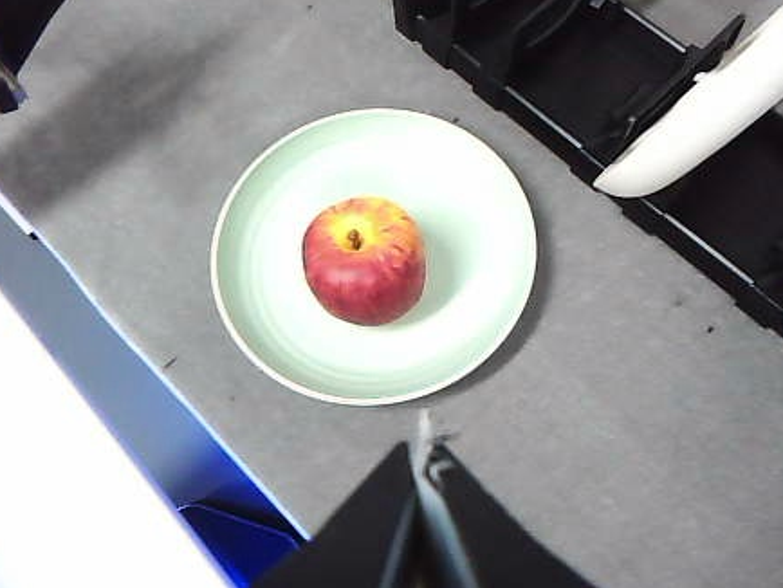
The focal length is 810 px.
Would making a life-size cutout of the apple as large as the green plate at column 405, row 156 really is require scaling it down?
No
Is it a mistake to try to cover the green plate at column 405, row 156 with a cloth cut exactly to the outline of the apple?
Yes
